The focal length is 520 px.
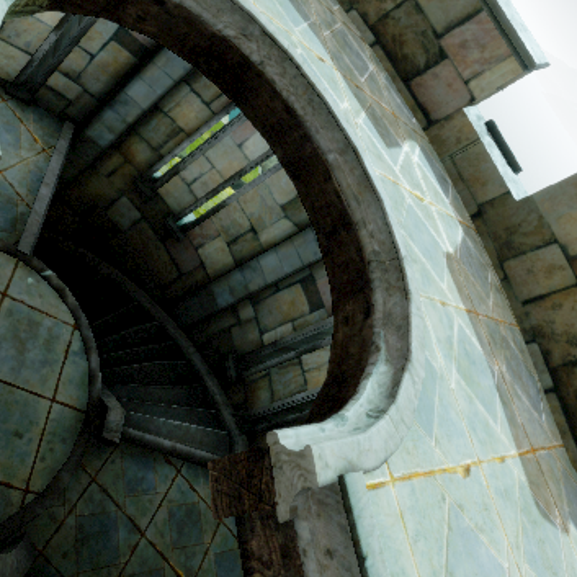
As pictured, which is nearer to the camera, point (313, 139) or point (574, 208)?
point (313, 139)

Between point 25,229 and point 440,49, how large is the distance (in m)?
5.82

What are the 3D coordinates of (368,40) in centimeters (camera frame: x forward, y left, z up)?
(659, -103, 323)

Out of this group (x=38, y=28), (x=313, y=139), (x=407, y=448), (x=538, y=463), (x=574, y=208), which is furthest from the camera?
(x=38, y=28)

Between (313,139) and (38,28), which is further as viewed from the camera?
(38,28)

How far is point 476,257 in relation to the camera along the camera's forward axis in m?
6.16

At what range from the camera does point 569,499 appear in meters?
5.06

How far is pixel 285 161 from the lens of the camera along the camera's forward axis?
471 centimetres

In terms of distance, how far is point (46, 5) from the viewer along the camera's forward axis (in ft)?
9.77

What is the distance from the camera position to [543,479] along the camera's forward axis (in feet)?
15.6

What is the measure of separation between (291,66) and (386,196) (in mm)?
1376

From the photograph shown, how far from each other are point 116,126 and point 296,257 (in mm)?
3537

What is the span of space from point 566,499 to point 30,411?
214 inches

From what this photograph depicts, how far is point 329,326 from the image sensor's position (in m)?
7.90

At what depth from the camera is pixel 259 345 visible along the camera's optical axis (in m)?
8.64

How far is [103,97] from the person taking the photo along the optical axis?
7.60m

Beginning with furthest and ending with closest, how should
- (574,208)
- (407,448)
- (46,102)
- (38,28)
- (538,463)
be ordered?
1. (46,102)
2. (38,28)
3. (574,208)
4. (538,463)
5. (407,448)

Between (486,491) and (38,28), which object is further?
(38,28)

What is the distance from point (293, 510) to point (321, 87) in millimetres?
3370

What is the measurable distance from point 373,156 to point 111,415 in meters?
4.45

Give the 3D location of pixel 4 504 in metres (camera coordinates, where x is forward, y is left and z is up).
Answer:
(5.46, 2.98, -2.23)

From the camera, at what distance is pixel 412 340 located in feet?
12.2

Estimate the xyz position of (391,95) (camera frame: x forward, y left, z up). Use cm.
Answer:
(640, -126, 240)
